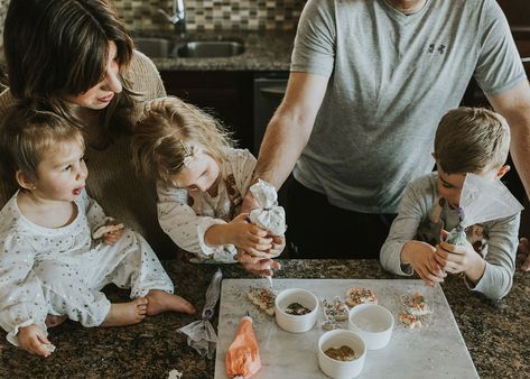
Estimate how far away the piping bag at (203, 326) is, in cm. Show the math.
Edges: (218, 267), (210, 359)
Real size: about 19.1 cm
Size in the image = sqrt((218 - 210)^2 + (359 - 267)^2) = 92 px
Focal length: about 580 px
Depth = focal length * real size / size in the image = 580 * 19.1 / 92 = 120.4 cm
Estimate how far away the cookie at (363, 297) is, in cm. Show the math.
Edges: (345, 300), (375, 295)
Real size: about 6.9 cm
Size in the image = sqrt((375 - 345)^2 + (300 - 295)^2) = 30 px
Depth = focal length * real size / size in the image = 580 * 6.9 / 30 = 133.4 cm
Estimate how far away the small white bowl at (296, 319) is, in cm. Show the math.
Edges: (296, 287), (296, 333)
Real size: about 9.6 cm
Size in the image = 333 - 287 = 46 px
Depth = focal length * real size / size in the image = 580 * 9.6 / 46 = 121.0 cm
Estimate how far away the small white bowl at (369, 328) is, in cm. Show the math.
Edges: (370, 302), (370, 350)
Real size: about 9.9 cm
Size in the image = 350 - 302 = 48 px
Depth = focal length * real size / size in the image = 580 * 9.9 / 48 = 119.6 cm
